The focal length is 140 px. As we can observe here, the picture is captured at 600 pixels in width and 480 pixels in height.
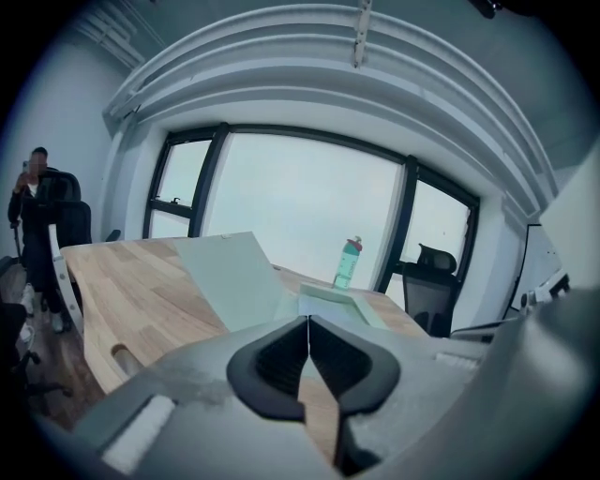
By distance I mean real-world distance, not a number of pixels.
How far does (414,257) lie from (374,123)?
1.034 m

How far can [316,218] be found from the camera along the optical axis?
1055 millimetres

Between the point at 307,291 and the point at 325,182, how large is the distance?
2.790 ft

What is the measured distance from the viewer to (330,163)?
101.6cm

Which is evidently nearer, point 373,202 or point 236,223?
point 373,202

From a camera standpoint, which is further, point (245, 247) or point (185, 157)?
point (185, 157)

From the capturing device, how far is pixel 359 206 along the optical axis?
1.016 m

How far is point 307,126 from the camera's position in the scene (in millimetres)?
929

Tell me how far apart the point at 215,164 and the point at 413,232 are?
1808 millimetres

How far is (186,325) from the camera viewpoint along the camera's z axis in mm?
217

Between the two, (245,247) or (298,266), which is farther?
(298,266)

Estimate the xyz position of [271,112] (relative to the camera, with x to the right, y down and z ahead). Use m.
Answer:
(-0.239, -0.977, 0.825)

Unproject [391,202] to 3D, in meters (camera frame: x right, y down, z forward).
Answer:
(0.690, -0.315, 0.983)

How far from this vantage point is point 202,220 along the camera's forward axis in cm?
113.6

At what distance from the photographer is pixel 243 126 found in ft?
3.317

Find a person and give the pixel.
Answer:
(35,188)

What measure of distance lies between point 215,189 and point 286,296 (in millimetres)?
1218

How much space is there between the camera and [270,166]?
1.069 m
